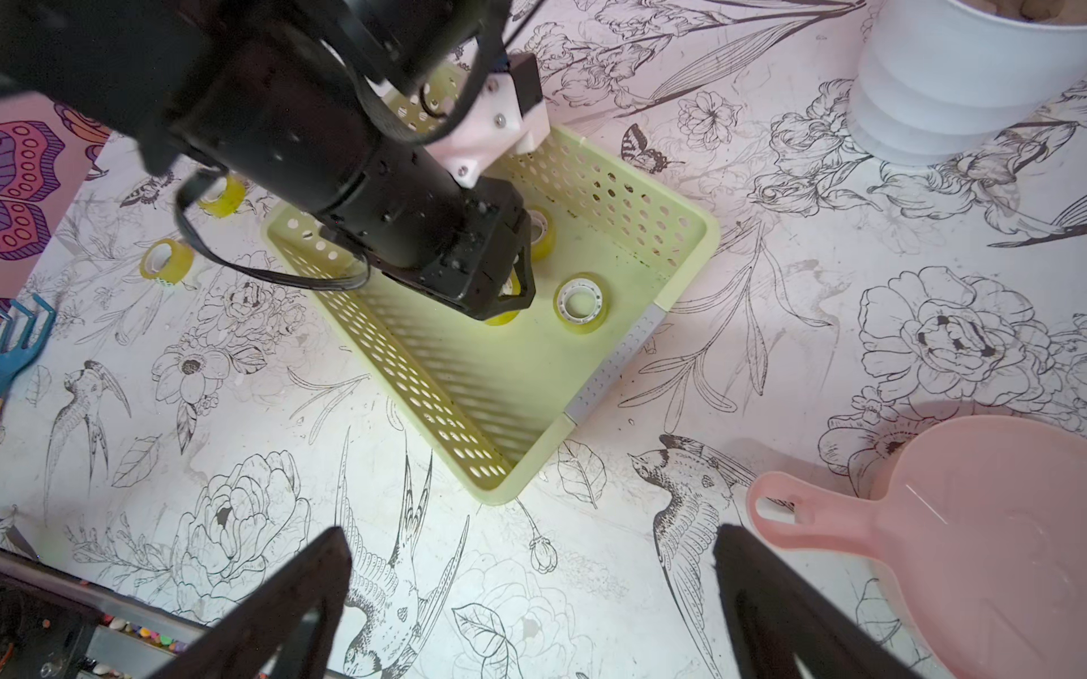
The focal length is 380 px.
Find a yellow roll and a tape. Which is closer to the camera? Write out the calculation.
Yellow roll: at (221, 206), depth: about 44.5 cm
Tape: at (579, 295), depth: about 31.8 cm
Depths: 31.8 < 44.5
Closer: tape
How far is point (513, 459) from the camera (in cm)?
29.3
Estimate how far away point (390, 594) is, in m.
0.28
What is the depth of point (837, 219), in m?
0.30
